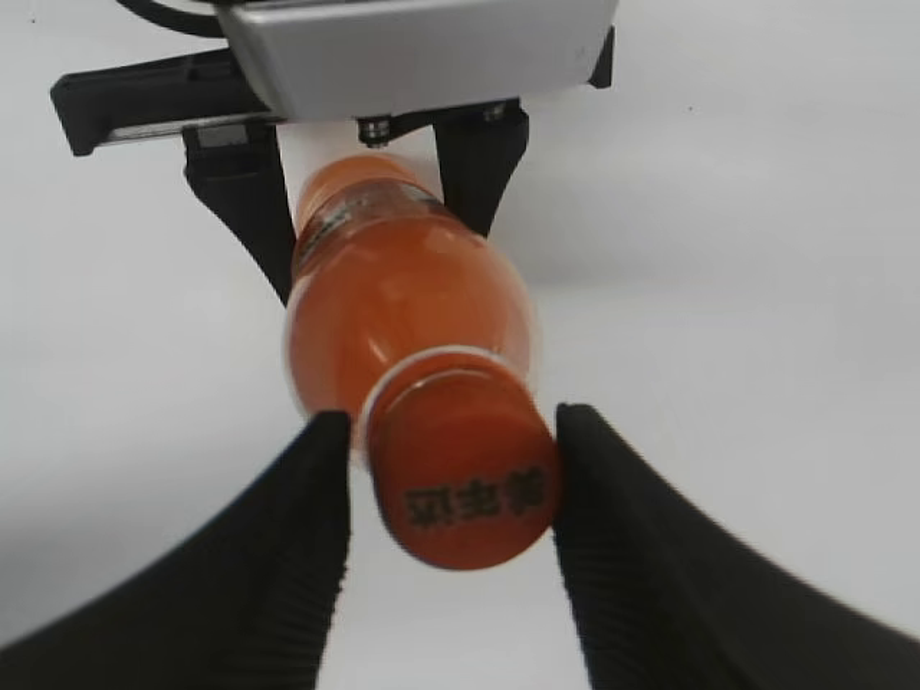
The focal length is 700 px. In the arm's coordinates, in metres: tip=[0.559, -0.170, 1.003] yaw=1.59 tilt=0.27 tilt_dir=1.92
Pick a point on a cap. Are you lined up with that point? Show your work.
Cap: at (462, 467)
Where the gripper would land: (456, 467)
Offset right in the picture ≈ -0.005 m
Offset up in the picture ≈ 0.013 m
Picture right, in the arm's axes = (cos(yaw), sin(yaw)) = (cos(1.59), sin(1.59)) = (-0.019, 1.000)
Picture up, in the arm's axes = (-sin(yaw), cos(yaw)) = (-1.000, -0.019)
Move = offset right × picture right + offset up × picture up = -0.005 × (-0.019, 1.000) + 0.013 × (-1.000, -0.019) = (-0.013, -0.005) m
Goal = tip + move = (0.559, -0.170) + (-0.013, -0.005) = (0.546, -0.175) m
Length of the move = √((-0.013)² + (-0.005)²) = 0.014 m
Lined up (within 0.02 m)? 0.014 < 0.02, so yes
